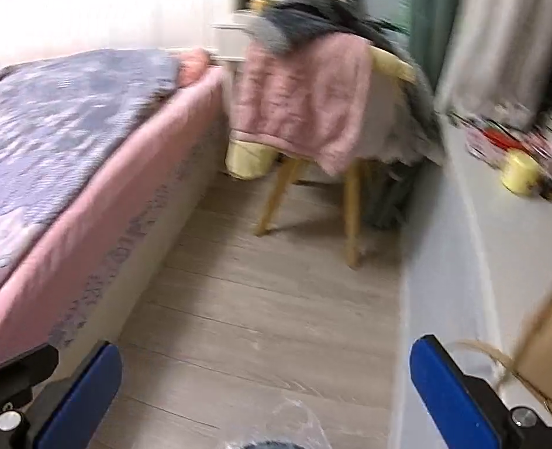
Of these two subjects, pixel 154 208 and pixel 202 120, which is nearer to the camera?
pixel 154 208

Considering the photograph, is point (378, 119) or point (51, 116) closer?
point (378, 119)

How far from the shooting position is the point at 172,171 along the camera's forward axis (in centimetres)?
117.2

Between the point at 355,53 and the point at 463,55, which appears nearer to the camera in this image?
the point at 355,53

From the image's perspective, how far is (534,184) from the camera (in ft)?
2.167

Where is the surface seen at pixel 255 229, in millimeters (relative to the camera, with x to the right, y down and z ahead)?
(-82, 18, 1425)

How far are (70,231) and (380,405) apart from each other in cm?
94.2

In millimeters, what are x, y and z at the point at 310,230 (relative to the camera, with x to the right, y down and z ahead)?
(137, 23, 1435)

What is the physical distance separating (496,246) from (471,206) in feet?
0.378

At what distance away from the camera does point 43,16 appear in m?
1.501

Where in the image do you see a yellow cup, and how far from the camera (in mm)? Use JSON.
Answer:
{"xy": [521, 171], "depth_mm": 651}

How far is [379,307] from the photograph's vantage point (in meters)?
1.163

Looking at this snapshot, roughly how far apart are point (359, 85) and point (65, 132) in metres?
0.990

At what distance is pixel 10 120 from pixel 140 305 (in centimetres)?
104.2

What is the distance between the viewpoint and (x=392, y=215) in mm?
1400

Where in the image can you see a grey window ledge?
[473,234]

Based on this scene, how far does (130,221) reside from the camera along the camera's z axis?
973mm

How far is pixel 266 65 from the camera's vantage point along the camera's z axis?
77.2 cm

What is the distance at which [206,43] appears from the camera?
1463 millimetres
